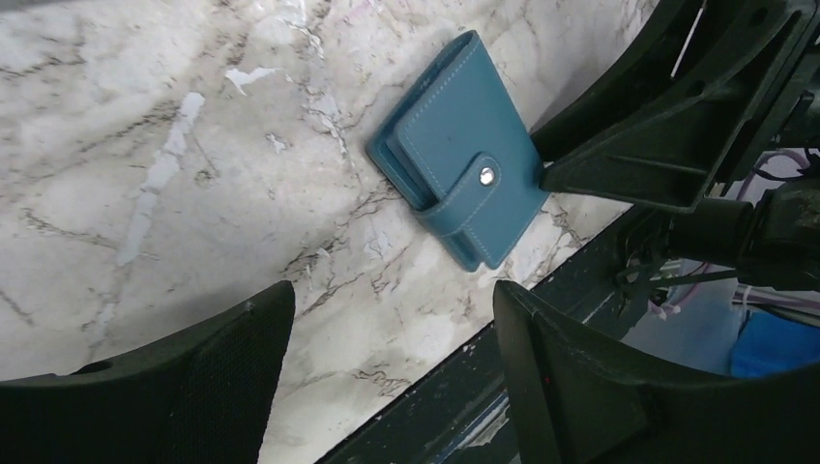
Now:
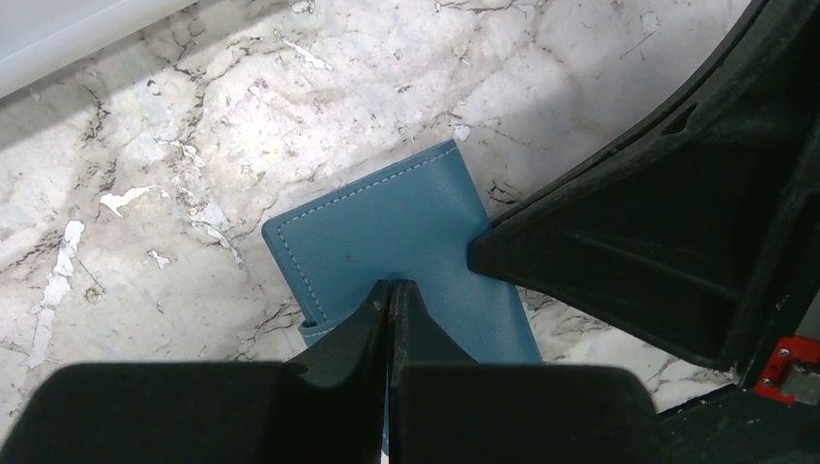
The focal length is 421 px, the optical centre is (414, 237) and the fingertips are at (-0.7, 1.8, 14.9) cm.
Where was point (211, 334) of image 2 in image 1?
[313, 221]
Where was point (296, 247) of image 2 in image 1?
[412, 131]
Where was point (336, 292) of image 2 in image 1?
[446, 170]
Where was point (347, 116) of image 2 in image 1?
[428, 40]
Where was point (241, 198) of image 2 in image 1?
[351, 93]
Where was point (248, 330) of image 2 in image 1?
[344, 216]
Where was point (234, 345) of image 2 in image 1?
[331, 230]
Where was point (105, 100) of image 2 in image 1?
out of view
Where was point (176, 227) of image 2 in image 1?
[295, 113]
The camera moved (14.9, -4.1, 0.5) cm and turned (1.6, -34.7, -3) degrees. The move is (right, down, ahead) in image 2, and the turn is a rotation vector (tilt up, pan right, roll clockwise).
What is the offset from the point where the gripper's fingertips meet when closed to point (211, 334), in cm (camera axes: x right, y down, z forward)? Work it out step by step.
In image 1: (313, 221)
Lens distortion: small
With the camera's turn undone = (313, 221) rotated by (-1.6, 34.7, 3) degrees = (578, 234)
Shift in x = 578 − 211 = 367 px
Pixels from centre = 578 − 414 = 164 px
Depth = (focal length × move right − pixels from centre × move ahead) ÷ shift = (421 × 14.9 − 164 × 0.5) ÷ 367 = (6272.9 − 82) ÷ 367 = 6190.9 ÷ 367 = 16.9 cm
Right of the camera = (x − centre x) × depth ÷ focal length = (211 − 414) × 16.9 ÷ 421 = -8.1 cm
Down from the camera = (y − centre y) × depth ÷ focal length = (334 − 237) × 16.9 ÷ 421 = 3.9 cm
Offset = (right, down, depth) − fingertips = (-8.1, 3.9, 16.9) − (-0.7, 1.8, 14.9) = (-7.4, 2.1, 2.0) cm
Between the fingers? no
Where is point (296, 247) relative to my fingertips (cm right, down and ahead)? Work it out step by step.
In image 1: (412, 131)
Lens distortion: small
With the camera's turn undone = (412, 131) rotated by (-1.6, 34.7, 3) degrees = (709, 130)
Shift in x = 709 − 296 = 413 px
Pixels from centre = 709 − 414 = 295 px
Depth = (focal length × move right − pixels from centre × move ahead) ÷ shift = (421 × 14.9 − 295 × 0.5) ÷ 413 = (6272.9 − 147.5) ÷ 413 = 6125.4 ÷ 413 = 14.8 cm
Right of the camera = (x − centre x) × depth ÷ focal length = (296 − 414) × 14.8 ÷ 421 = -4.1 cm
Down from the camera = (y − centre y) × depth ÷ focal length = (247 − 237) × 14.8 ÷ 421 = 0.4 cm
Offset = (right, down, depth) − fingertips = (-4.1, 0.4, 14.8) − (-0.7, 1.8, 14.9) = (-3.4, -1.4, -0.1) cm
Between the fingers? maybe
